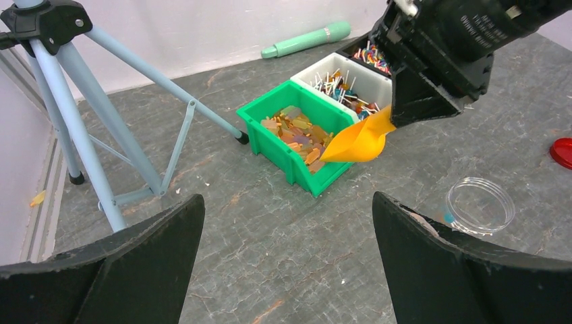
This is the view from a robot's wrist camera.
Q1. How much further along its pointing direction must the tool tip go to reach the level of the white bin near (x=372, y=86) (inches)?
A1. ~14.3 in

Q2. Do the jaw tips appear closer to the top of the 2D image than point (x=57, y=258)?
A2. Yes

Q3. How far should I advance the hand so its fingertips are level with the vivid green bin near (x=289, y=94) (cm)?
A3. ~34.3 cm

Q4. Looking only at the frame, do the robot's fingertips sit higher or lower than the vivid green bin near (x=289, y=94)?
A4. Lower

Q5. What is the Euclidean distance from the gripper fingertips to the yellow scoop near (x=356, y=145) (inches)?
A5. ~8.7 in

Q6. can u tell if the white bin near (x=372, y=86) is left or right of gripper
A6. Right

